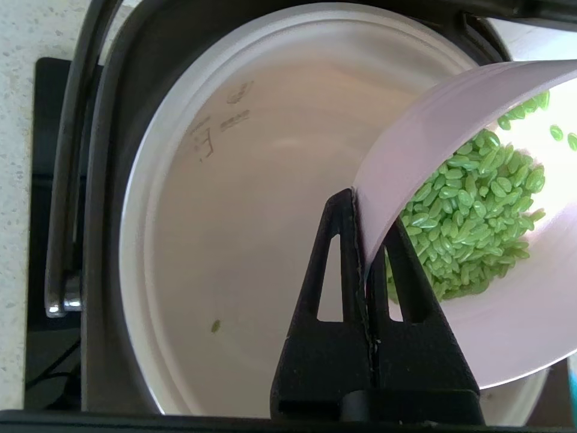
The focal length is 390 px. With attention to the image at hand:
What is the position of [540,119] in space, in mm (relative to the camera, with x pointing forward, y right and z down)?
(148, 100, -38)

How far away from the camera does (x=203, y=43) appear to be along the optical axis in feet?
0.63

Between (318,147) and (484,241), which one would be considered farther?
(318,147)

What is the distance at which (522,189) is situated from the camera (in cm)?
15.9

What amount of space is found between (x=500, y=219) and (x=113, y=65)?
0.19 m

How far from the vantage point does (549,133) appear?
0.492ft

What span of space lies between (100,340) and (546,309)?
201 millimetres

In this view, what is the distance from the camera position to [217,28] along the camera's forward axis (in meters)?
0.20

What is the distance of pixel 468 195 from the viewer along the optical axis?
157 millimetres

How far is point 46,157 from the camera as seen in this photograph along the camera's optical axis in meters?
0.28

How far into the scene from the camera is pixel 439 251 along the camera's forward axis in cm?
16.5

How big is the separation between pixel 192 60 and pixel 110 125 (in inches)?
1.92

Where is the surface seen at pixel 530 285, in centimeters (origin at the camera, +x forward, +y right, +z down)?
(16.9, 11.0, 3.1)

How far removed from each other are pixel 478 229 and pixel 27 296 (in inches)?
11.05

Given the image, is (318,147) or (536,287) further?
(318,147)

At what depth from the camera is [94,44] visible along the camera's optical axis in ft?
0.76

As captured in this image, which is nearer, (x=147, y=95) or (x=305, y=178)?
(x=147, y=95)

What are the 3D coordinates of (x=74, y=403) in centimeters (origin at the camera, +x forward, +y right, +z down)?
(26.5, -14.0, 12.3)

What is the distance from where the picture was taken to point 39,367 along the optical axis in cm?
26.6
